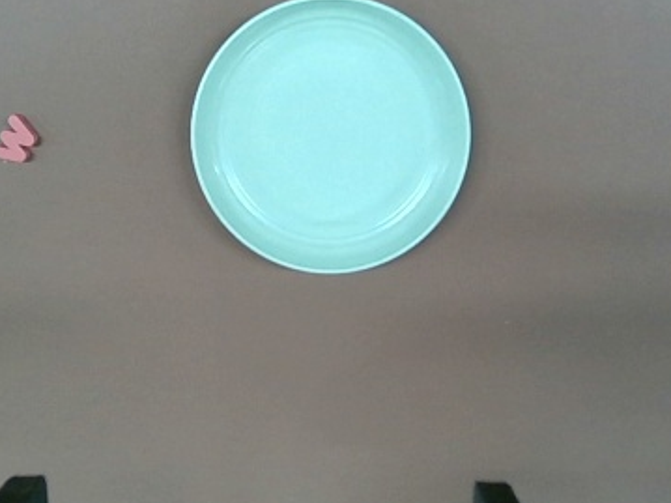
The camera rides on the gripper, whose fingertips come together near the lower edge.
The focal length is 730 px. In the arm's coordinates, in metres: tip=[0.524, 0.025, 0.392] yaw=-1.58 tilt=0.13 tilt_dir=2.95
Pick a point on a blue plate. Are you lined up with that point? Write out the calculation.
Blue plate: at (329, 128)
Going straight down, the gripper lands at: (307, 189)
Error right in the image: about 0.018 m
Error up in the image: about 0.046 m
Image right, in the arm's axes = (cos(yaw), sin(yaw)) = (cos(-1.58), sin(-1.58)) = (-0.009, -1.000)
Image up, in the arm's axes = (-sin(yaw), cos(yaw)) = (1.000, -0.009)
Move = error right * image right + error up * image up = 0.018 * (-0.009, -1.000) + 0.046 * (1.000, -0.009) = (0.046, -0.018) m
Goal = tip + move = (0.524, 0.025) + (0.046, -0.018) = (0.570, 0.007) m
Length of the move = sqrt(0.046^2 + (-0.018)^2) = 0.049 m
Lined up (within 0.02 m)? 0.049 >= 0.02, so no
